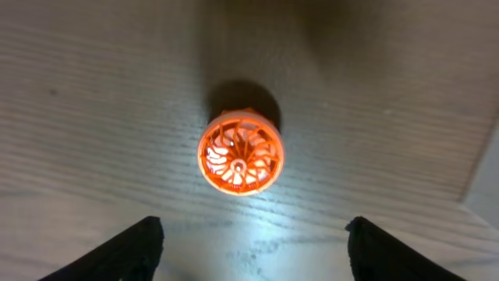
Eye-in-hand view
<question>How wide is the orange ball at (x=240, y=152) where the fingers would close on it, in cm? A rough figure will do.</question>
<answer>5 cm</answer>
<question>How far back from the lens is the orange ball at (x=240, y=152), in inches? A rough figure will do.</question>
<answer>6 in</answer>
